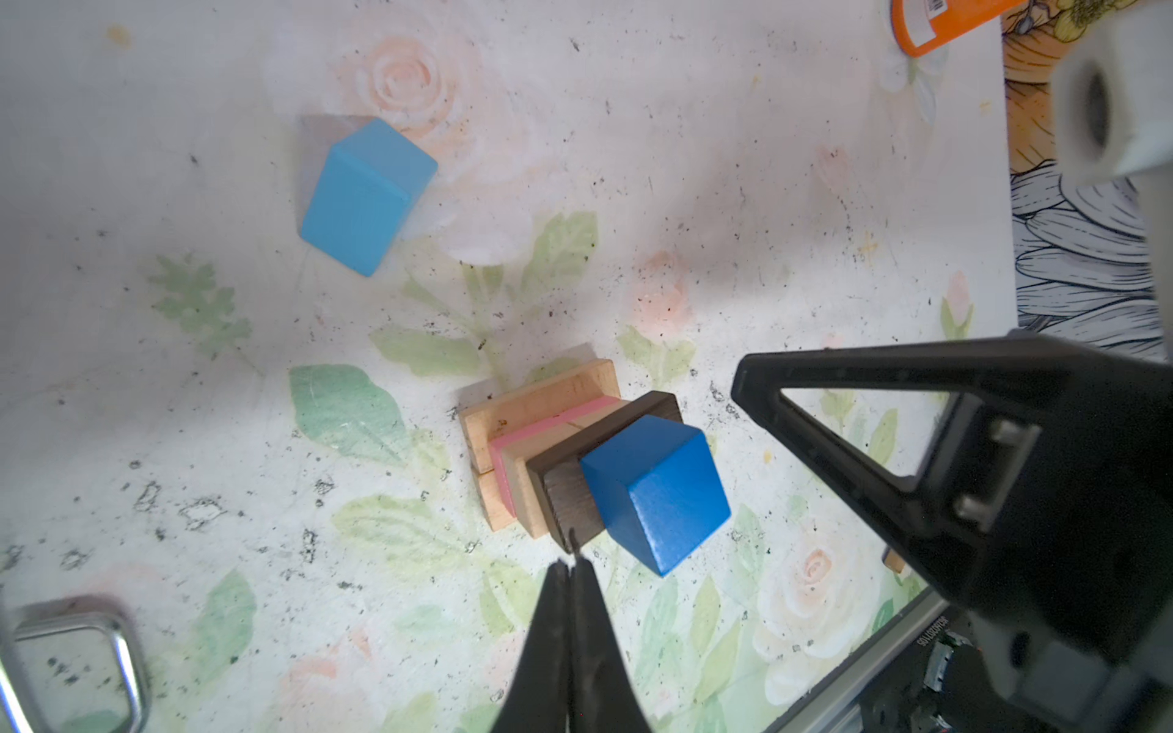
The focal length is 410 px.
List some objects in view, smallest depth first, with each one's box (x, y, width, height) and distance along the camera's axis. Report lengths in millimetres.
blue cube: [580, 415, 151, 162], 115 mm
dark brown wooden block: [526, 391, 156, 161], 135 mm
blue cube: [301, 119, 136, 157], 143 mm
light wooden block: [499, 401, 127, 137], 148 mm
light wooden block: [459, 359, 162, 116], 175 mm
light wooden block: [476, 472, 40, 60], 177 mm

